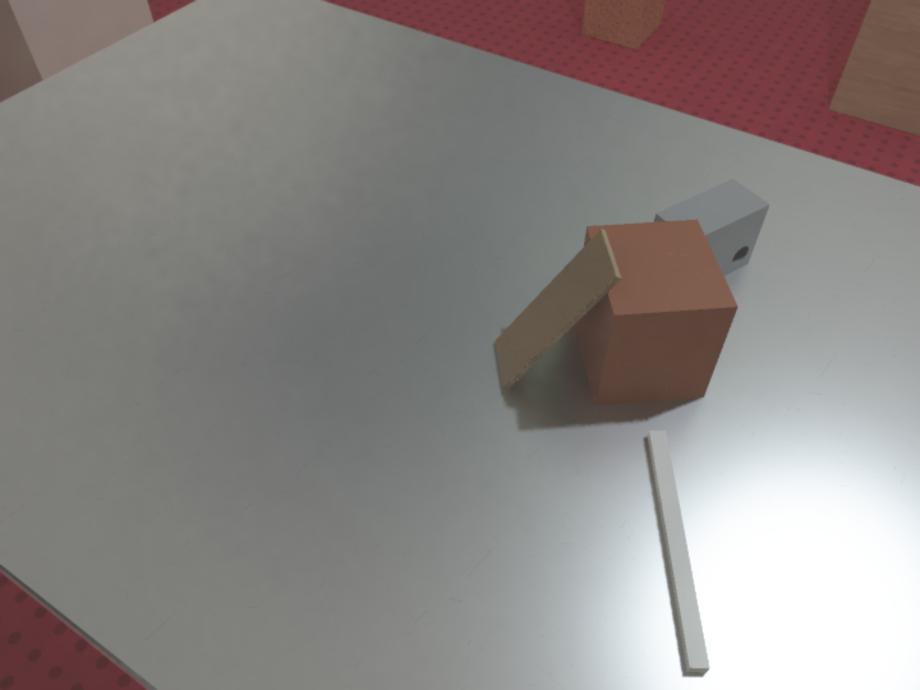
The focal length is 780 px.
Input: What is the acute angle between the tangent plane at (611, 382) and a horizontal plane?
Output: 90°
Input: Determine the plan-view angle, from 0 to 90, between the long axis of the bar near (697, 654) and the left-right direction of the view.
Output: 89°
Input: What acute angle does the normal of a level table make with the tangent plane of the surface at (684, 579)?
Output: 90°
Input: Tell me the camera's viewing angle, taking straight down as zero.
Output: 42°
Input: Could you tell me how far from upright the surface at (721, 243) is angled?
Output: 0°
